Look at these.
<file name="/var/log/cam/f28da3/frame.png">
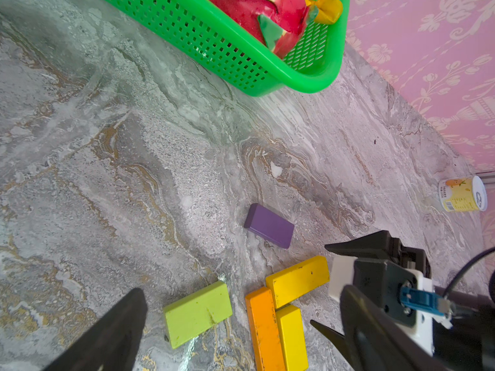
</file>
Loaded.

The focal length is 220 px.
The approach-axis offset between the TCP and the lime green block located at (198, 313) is 6.2 centimetres.
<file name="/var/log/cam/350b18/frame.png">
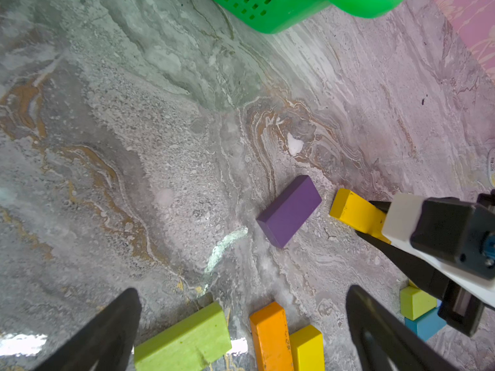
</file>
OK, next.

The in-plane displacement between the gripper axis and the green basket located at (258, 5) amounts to 1.1 centimetres right and 11.7 centimetres up.
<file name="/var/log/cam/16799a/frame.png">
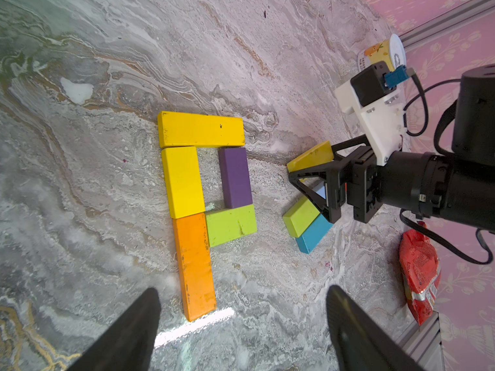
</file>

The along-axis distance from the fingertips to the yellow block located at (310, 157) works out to 22.6 centimetres.
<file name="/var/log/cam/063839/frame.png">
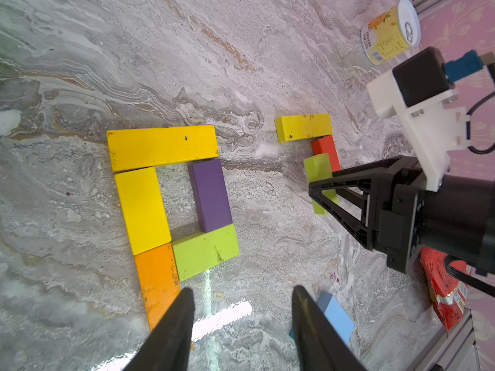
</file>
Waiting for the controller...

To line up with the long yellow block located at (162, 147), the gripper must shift left.
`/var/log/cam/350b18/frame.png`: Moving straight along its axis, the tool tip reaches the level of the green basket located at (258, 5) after 12.5 centimetres.
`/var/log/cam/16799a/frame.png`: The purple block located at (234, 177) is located 14.8 centimetres from the end effector's fingertips.
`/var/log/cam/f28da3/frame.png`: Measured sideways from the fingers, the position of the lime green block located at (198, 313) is 4.1 centimetres left.
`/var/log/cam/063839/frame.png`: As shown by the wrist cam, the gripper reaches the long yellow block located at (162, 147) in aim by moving up.
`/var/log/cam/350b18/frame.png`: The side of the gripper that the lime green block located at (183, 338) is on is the left.
